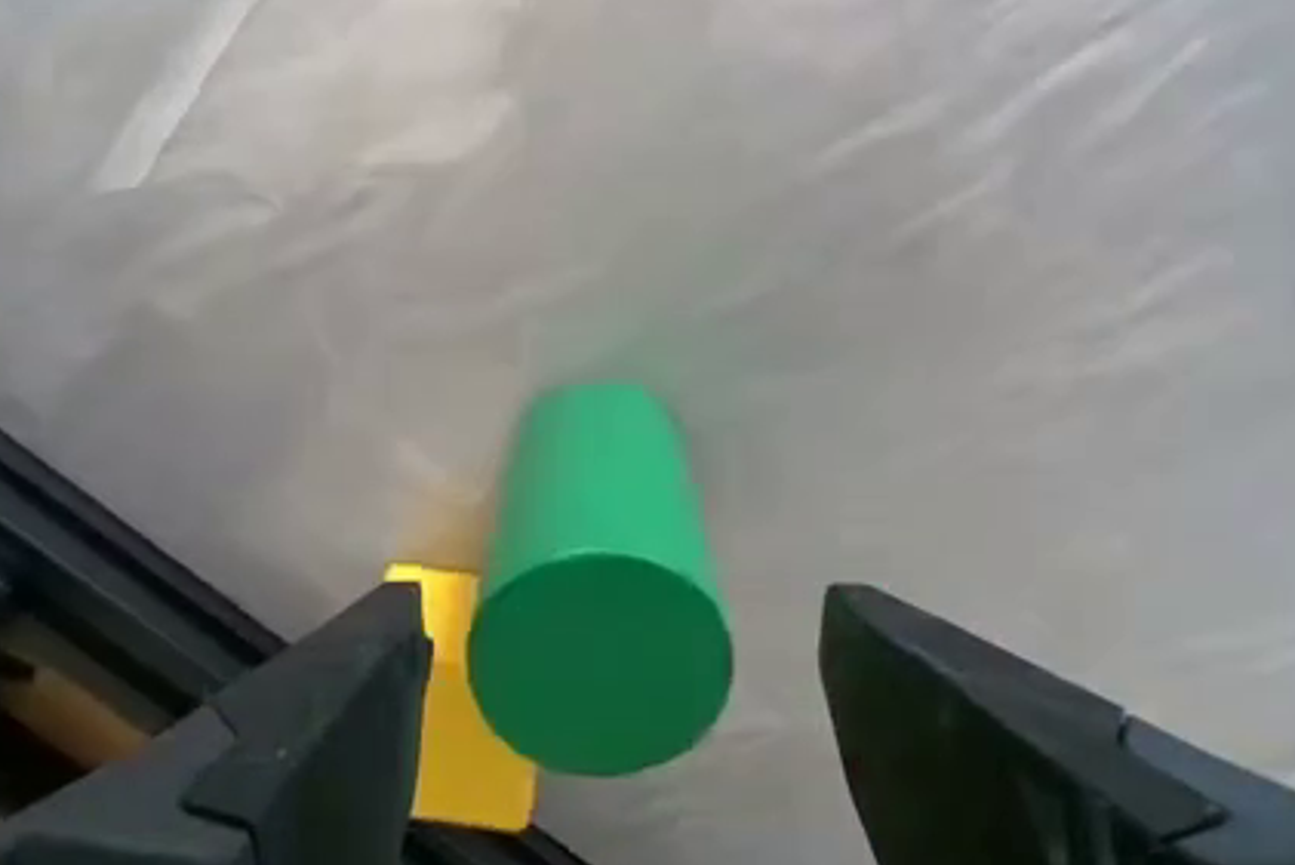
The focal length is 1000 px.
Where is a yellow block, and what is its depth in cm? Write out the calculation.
Position in the image: (478, 780)
Edge pixels: (451, 571), (478, 825)
Size in pixels = √((478 − 451)² + (825 − 571)²) = 255 px
Real size ≈ 4.3 cm
Distance = focal length × real size ÷ size in pixels = 1000 × 4.3 ÷ 255 = 16.9 cm
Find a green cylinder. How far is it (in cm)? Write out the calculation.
Position in the image: (601, 657)
Edge pixels: (484, 578), (712, 578)
Size in pixels = 712 − 484 = 228 px
Real size ≈ 2.6 cm
Distance = focal length × real size ÷ size in pixels = 1000 × 2.6 ÷ 228 = 11.4 cm
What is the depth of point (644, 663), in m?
0.115
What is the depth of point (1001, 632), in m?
0.178
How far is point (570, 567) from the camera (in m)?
0.111
